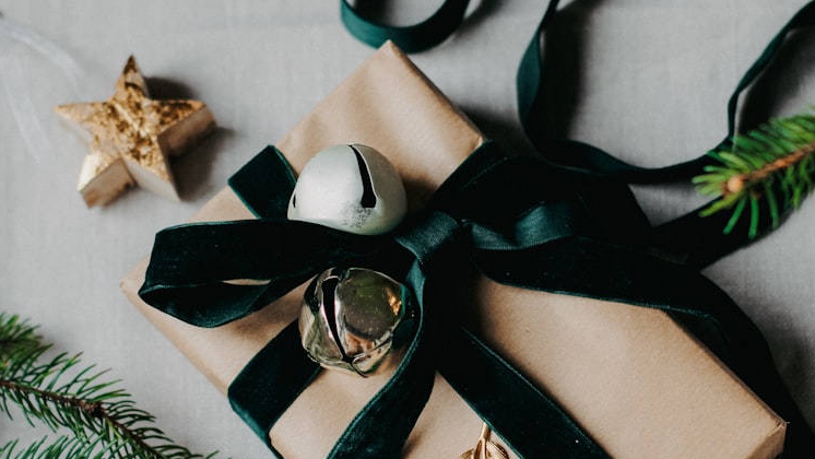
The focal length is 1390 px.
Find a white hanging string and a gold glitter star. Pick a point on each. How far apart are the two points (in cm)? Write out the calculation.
White hanging string: at (15, 71), depth ≈ 51.8 cm
Gold glitter star: at (133, 138), depth ≈ 48.2 cm
Gap across the image ≈ 5.7 cm
Depth gap = 51.8 − 48.2 = 3.6 cm
Straight-line distance = √(gap across the image² + depth gap²) = √(5.7² + 3.6²) = 6.7 cm
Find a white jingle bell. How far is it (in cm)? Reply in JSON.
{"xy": [350, 191], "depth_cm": 41.1}
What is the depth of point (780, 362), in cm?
46.3
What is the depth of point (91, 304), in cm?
49.5
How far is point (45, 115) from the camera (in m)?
0.51
